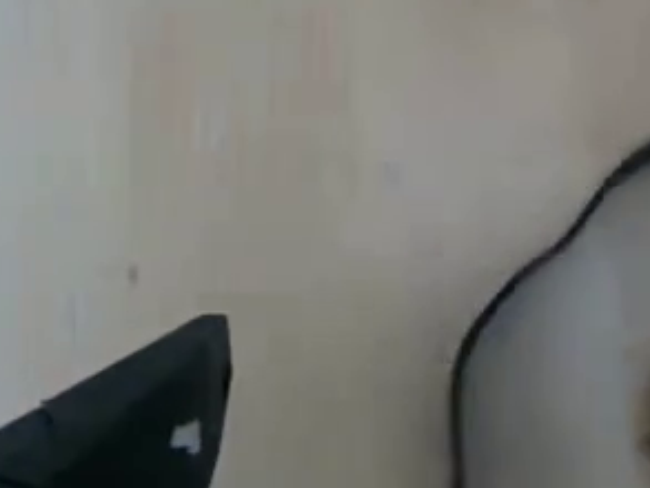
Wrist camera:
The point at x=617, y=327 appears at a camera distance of 12 centimeters.
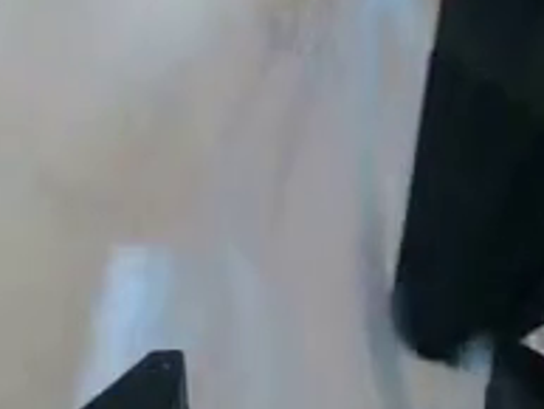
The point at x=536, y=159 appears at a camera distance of 10 centimeters.
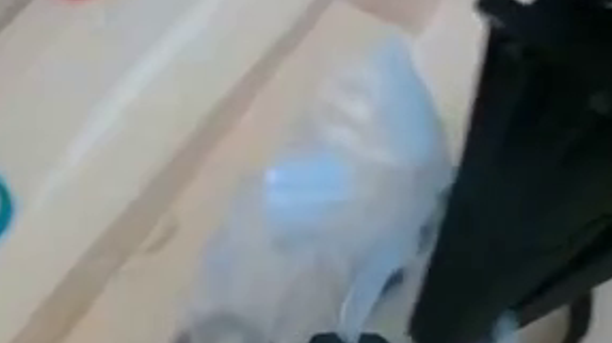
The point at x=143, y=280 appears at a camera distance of 26 centimeters.
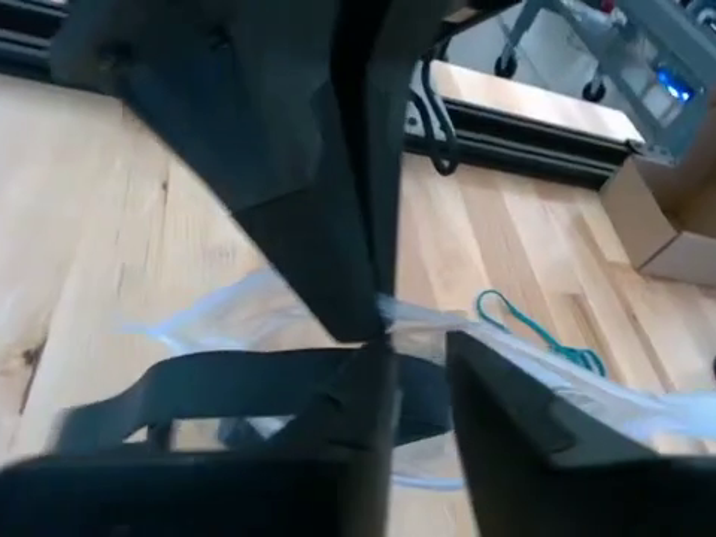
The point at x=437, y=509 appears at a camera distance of 24 centimeters.
